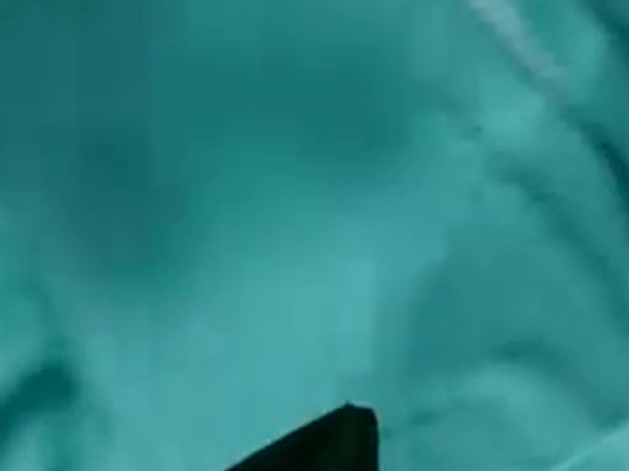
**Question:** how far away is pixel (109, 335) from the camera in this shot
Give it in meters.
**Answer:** 0.181 meters

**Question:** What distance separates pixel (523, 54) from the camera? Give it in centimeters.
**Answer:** 16.3 centimeters

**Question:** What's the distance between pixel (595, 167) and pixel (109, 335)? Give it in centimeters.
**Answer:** 8.6 centimeters

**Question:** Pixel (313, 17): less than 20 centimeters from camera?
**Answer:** yep

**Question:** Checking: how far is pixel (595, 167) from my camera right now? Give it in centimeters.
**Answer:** 16.8 centimeters

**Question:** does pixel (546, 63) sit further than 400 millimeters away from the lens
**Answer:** nope

